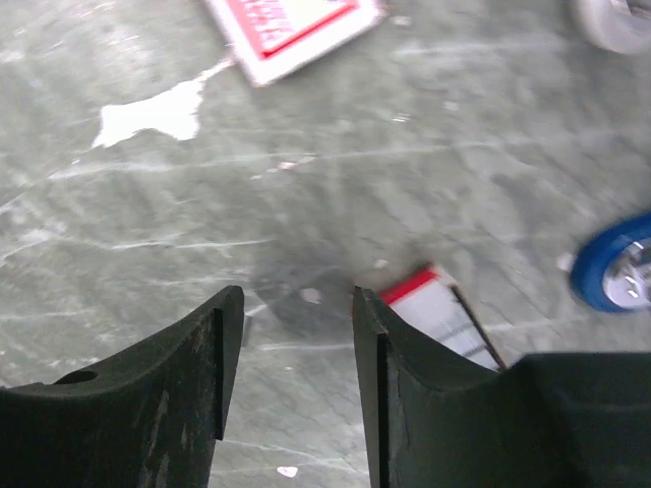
quick q: the spot at (426,212) under 0.3 metres from the cam?
Yes.

what depth is the spot at (441,210) at
Answer in a sentence.
I'd estimate 0.152 metres.

How far is the spot at (42,356) from where the picture was taken? Tell me briefly.
0.177 metres, roughly.

Distance of the spot at (646,122) relative to the spot at (42,356)? Answer in a sentence.
It's about 0.236 metres.

What distance is the spot at (646,122) from the camera at? Answer in a sentence.
Its depth is about 0.139 metres.

Is the spot at (643,41) located more distant from the camera compared to the spot at (436,239)?
No.

